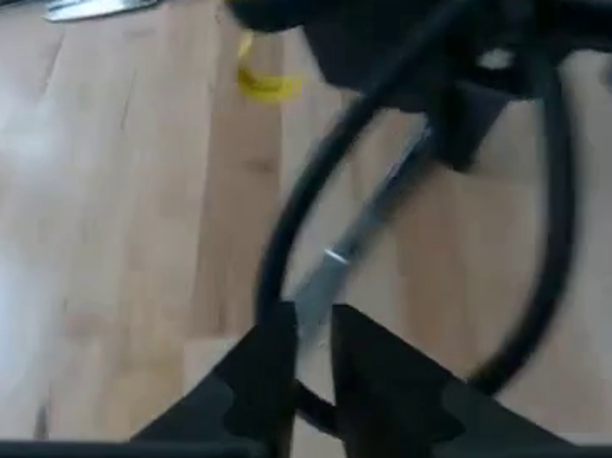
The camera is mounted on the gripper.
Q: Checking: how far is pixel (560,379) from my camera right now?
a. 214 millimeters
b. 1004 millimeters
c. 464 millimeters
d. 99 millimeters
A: a
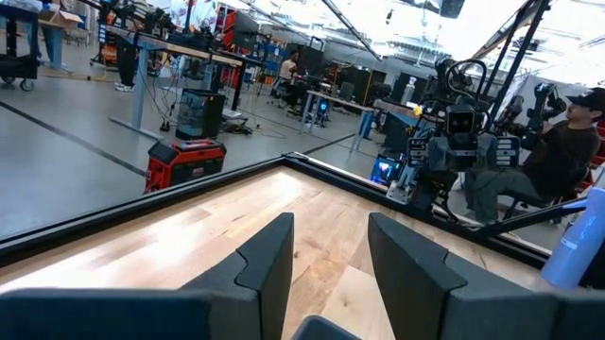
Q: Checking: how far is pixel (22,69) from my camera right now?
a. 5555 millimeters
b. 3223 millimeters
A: b
